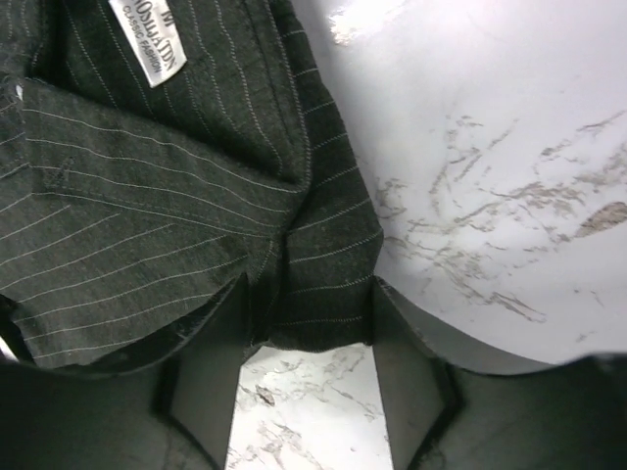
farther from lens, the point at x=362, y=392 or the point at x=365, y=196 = point at x=362, y=392
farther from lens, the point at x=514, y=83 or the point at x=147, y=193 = point at x=147, y=193
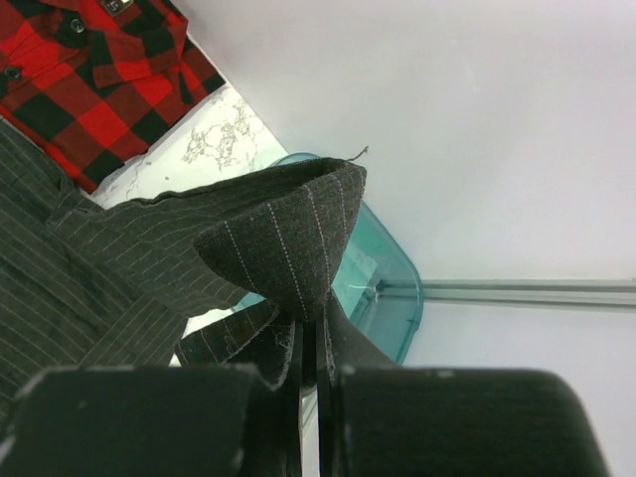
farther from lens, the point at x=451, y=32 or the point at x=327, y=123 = point at x=327, y=123
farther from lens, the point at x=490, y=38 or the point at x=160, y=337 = point at x=160, y=337
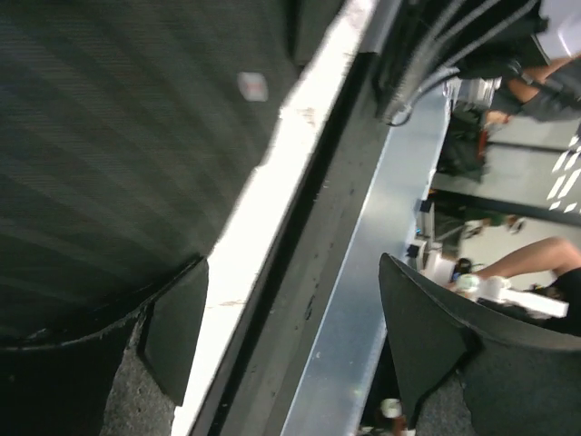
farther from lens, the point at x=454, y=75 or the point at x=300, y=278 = point at x=454, y=75
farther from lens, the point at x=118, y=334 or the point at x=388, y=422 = point at x=388, y=422
